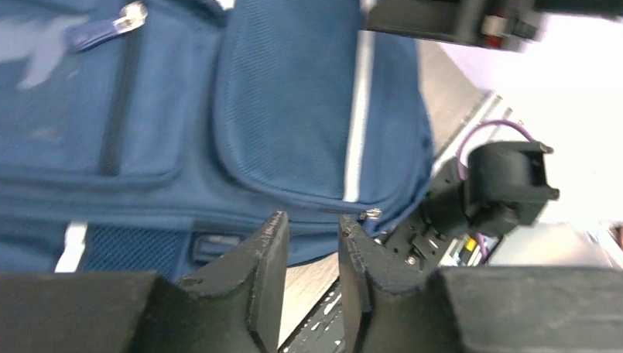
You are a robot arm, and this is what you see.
Input: Does pixel (7,122) appear closer to the camera than the bag at pixel (299,96) in this picture? Write 1 for yes and 0 for no.
Output: 1
Input: What's the camera's distance to pixel (505,173)?
Output: 31.0 centimeters
Input: Estimate depth: pixel (107,173).
Output: 18.3 centimeters
Input: What's the range from the camera to pixel (480,118)?
Output: 56.1 centimeters
Input: Quick sanity check: pixel (125,27) more than 11 centimeters out from the camera? Write 1 for yes and 0 for no.
Output: 1
Input: How far away from the viewer does pixel (542,13) sit?
Output: 19.4 centimeters
